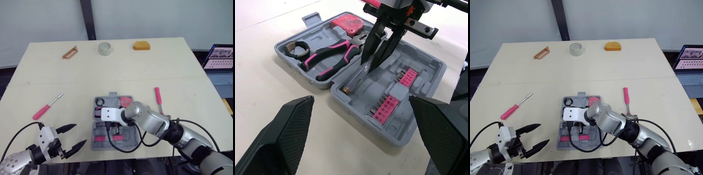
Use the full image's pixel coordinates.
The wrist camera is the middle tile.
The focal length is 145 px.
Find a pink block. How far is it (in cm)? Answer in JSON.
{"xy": [346, 24], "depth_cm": 29.4}
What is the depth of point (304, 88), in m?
0.214
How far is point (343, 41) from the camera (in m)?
0.261
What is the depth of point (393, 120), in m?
0.188
